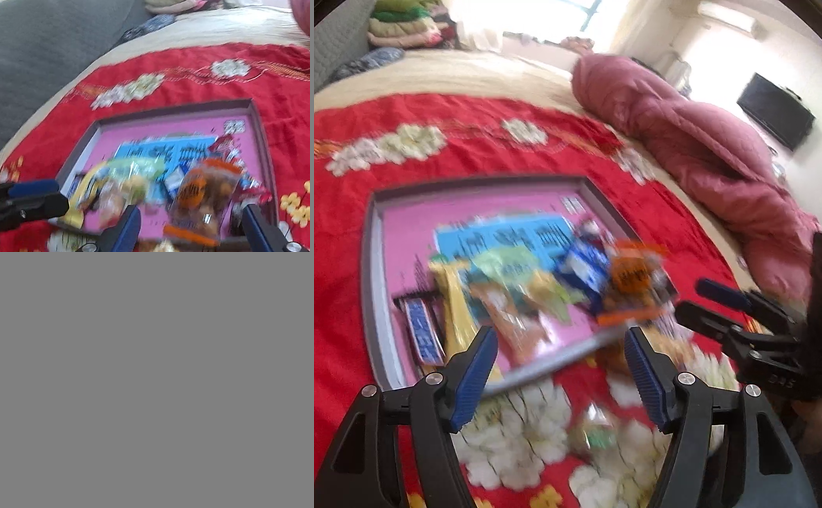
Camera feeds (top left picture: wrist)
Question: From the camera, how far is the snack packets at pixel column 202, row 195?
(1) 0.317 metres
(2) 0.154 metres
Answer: (2) 0.154 metres

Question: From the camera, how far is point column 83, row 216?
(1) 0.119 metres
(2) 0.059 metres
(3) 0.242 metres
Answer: (3) 0.242 metres

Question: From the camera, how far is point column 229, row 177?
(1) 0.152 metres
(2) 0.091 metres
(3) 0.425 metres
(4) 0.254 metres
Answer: (1) 0.152 metres

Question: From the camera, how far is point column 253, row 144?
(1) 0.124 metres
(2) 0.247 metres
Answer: (2) 0.247 metres

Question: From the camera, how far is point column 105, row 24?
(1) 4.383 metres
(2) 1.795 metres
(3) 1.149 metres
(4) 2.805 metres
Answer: (3) 1.149 metres

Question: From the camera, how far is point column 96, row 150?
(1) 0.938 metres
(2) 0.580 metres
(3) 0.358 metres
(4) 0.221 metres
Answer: (3) 0.358 metres

